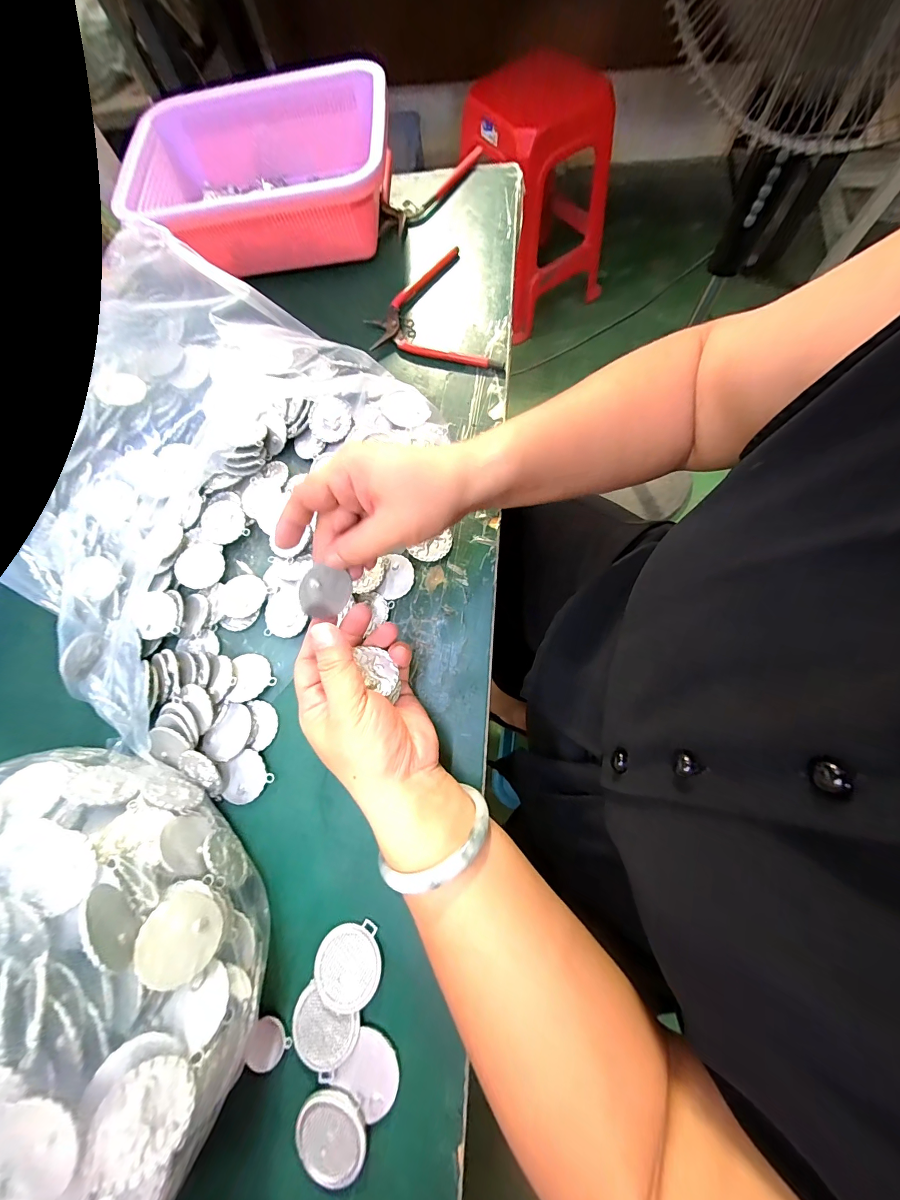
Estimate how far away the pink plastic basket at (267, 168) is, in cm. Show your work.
Edge pixels: (119, 169), (387, 168)
True span ≈ 28.2 cm
Span in the image = √((387 - 119)² + (169 - 168)²) = 268 px
Focal length ≈ 390 px
Depth = focal length × true span / span in the image = 390 × 28.2 / 268 = 41.0 cm
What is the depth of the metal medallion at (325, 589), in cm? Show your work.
Edge pixels: (323, 564), (323, 621)
True span ≈ 3.7 cm
Span in the image = 621 - 564 = 57 px
Depth = focal length × true span / span in the image = 390 × 3.7 / 57 = 25.3 cm
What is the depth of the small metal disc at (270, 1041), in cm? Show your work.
Edge pixels: (266, 1015), (266, 1074)
True span ≈ 3.5 cm
Span in the image = 1074 - 1015 = 59 px
Depth = focal length × true span / span in the image = 390 × 3.5 / 59 = 23.1 cm
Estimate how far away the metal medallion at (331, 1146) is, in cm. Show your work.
Edge pixels: (331, 1087), (331, 1192)
True span ≈ 5.7 cm
Span in the image = 1192 - 1087 = 105 px
Depth = focal length × true span / span in the image = 390 × 5.7 / 105 = 21.2 cm
